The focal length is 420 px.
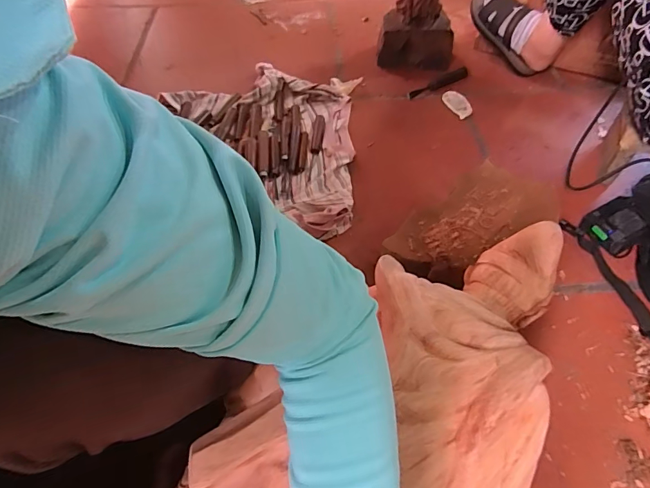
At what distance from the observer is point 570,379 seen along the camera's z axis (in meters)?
0.562

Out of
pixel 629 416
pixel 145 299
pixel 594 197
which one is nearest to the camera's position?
pixel 145 299

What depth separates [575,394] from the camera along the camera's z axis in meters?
0.549

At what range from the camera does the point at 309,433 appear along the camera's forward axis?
22.2 centimetres

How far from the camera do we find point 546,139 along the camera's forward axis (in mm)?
895

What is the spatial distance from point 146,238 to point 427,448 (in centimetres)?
28.0

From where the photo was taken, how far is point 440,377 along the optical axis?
34.7 cm

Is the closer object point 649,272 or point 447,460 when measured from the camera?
point 447,460

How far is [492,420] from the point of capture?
0.325 m

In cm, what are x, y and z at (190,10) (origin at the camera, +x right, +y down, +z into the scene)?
(-44.3, -77.2, 135.5)

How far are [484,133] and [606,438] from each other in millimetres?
606

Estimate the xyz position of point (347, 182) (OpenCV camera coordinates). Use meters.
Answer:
(0.041, -0.113, 0.766)

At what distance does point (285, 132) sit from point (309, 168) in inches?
4.11

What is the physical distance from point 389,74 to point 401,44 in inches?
2.84

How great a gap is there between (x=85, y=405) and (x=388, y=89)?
962mm

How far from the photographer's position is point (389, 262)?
46.4 cm

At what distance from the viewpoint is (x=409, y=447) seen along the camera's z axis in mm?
320

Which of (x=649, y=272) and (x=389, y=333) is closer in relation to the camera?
(x=389, y=333)

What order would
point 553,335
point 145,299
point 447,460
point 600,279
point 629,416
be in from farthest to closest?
1. point 600,279
2. point 553,335
3. point 629,416
4. point 447,460
5. point 145,299

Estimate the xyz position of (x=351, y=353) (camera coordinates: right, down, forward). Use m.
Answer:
(0.014, 0.058, 0.226)

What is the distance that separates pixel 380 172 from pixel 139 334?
0.709 m

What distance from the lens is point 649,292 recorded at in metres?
0.638
